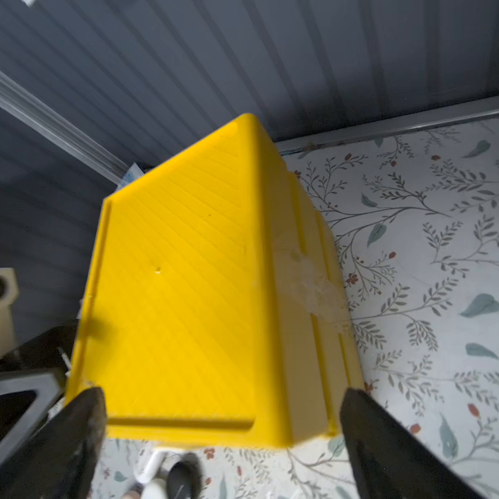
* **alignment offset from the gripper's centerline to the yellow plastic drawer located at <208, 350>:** 1.1 cm to the left and 3.5 cm down
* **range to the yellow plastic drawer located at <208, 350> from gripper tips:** 6.7 cm
